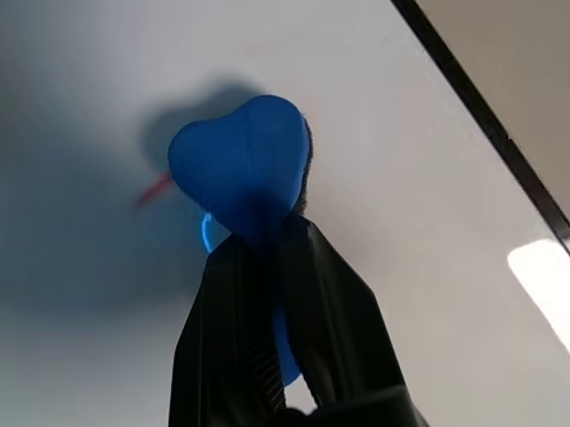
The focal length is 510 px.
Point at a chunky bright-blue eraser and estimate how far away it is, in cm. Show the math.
Location: (236, 157)
Edges: (206, 121), (298, 200)
Size in pixels = sqrt((298 - 206)**2 + (200 - 121)**2) = 121 px
Real size ~ 3.2 cm
Depth = focal length * real size / size in pixels = 510 * 3.2 / 121 = 13.5 cm
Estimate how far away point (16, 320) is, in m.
0.17
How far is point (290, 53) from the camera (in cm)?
14.6
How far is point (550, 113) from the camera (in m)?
0.14
